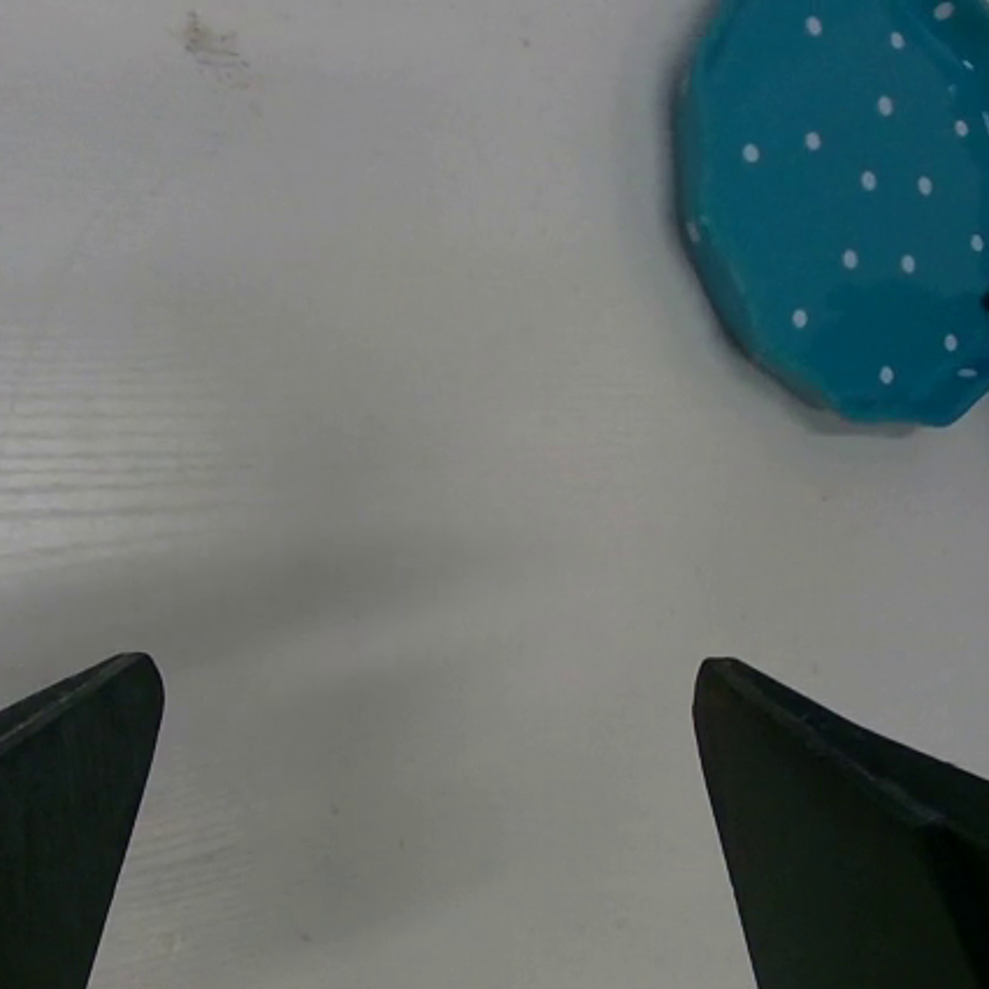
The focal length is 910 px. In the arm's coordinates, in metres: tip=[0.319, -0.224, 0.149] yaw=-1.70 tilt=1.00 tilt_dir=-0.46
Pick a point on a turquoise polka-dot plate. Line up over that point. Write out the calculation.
Turquoise polka-dot plate: at (864, 140)
Going straight down, the gripper lands at: (241, 644)
Gap right in the image ≈ 0.239 m
Gap up in the image ≈ 0.196 m
Image right, in the arm's axes = (cos(yaw), sin(yaw)) = (cos(-1.70), sin(-1.70)) = (-0.129, -0.992)
Image up, in the arm's axes = (-sin(yaw), cos(yaw)) = (0.992, -0.129)
Move = gap right × image right + gap up × image up = 0.239 × (-0.129, -0.992) + 0.196 × (0.992, -0.129) = (0.164, -0.262) m
Target = tip + move = (0.319, -0.224) + (0.164, -0.262) = (0.483, -0.486) m
Length of the move = √(0.164² + (-0.262)²) = 0.309 m
Already lined up (within 0.02 m)? 0.309 ≥ 0.02, so no
